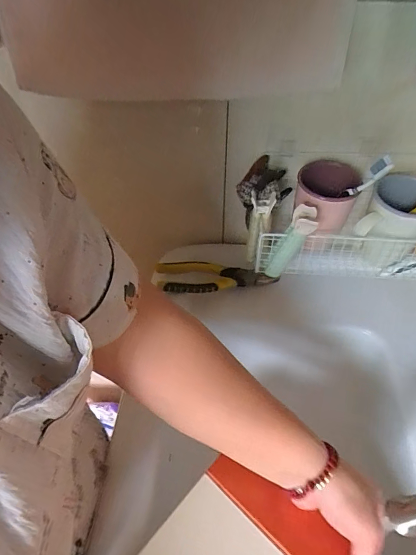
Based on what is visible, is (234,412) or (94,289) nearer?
(94,289)

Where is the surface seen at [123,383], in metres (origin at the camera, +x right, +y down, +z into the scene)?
(-0.071, 0.089, 0.299)

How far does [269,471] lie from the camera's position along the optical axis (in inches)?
12.35

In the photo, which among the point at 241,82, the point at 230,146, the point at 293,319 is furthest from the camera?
the point at 293,319

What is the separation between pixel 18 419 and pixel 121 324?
93 mm

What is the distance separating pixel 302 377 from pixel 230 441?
27.3cm

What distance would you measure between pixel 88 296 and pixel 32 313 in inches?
1.91

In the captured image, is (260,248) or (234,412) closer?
(234,412)

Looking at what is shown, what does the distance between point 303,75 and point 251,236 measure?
219 mm

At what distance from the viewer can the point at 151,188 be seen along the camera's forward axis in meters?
0.57

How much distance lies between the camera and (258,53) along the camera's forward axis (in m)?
0.27

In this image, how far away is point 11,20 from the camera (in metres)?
0.35

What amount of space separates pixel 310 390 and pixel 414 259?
0.23m

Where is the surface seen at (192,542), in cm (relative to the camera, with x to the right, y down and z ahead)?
(-1.4, 24.1, 32.5)

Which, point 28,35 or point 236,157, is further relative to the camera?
point 236,157

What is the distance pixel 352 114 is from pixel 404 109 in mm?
59

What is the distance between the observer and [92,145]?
1.658ft

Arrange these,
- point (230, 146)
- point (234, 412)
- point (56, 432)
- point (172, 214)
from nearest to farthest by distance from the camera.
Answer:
point (56, 432) → point (234, 412) → point (230, 146) → point (172, 214)

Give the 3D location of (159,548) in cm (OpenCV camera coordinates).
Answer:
(-4.3, 24.4, 32.1)

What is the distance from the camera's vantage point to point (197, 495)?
0.34 metres

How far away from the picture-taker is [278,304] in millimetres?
559

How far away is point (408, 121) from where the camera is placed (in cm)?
43.3

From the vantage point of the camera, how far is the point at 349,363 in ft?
1.72
